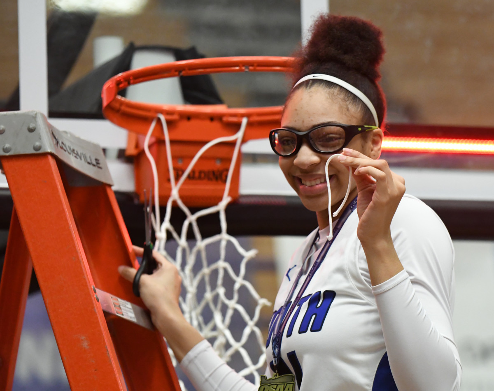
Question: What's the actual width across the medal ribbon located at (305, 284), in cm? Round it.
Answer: 2 cm

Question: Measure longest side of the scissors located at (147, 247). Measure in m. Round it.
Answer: 0.18 m

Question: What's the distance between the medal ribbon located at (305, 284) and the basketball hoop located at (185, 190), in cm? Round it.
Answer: 60 cm

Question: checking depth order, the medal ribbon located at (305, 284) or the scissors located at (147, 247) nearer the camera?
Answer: the medal ribbon

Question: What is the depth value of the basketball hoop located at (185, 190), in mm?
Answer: 1856 mm

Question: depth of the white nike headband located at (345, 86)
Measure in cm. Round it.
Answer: 134 cm

